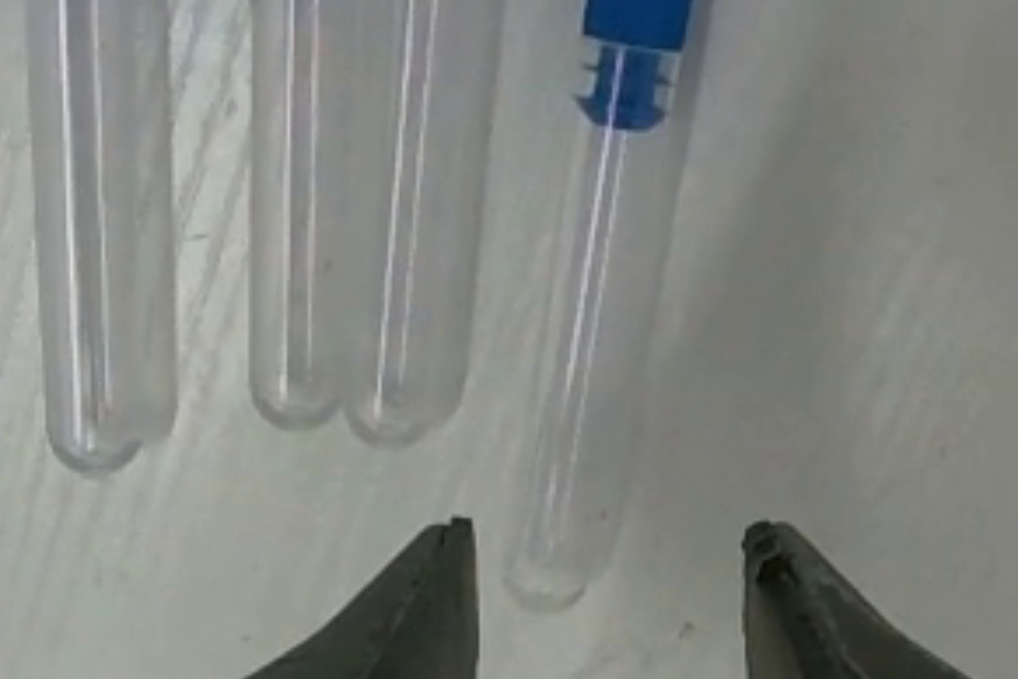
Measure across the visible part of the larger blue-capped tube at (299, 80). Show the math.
Real size ~ 1.3 cm
Endpoints: (253, 80), (351, 80)
Size in pixels = 351 - 253 = 98 px
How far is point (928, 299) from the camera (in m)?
0.18
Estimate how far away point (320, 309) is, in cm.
18.1
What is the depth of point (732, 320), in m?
0.18
